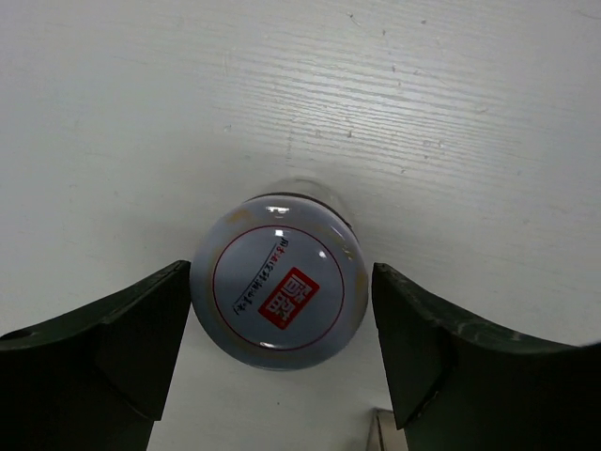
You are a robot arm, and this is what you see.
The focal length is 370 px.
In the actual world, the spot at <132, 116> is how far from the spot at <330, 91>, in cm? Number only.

11.4

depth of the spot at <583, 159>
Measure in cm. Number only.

19.3

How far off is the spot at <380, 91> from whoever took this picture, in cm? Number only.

19.6

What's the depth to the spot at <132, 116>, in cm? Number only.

21.2

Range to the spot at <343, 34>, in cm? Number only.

19.3

